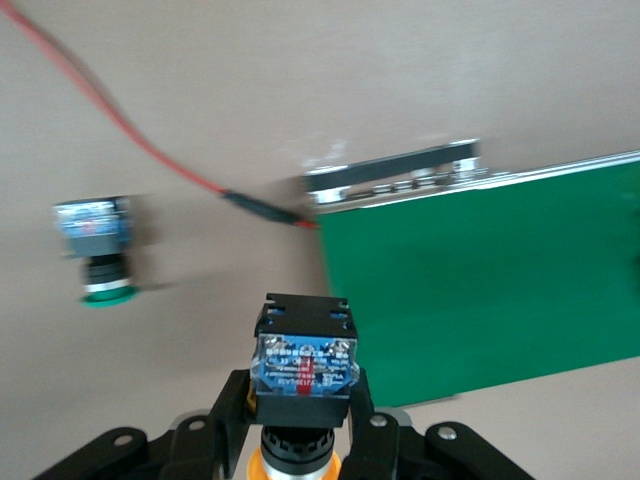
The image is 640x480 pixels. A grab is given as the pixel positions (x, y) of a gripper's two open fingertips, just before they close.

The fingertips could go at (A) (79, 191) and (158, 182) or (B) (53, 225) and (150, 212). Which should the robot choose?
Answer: B

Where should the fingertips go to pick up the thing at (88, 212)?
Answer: [[54, 223], [155, 271]]

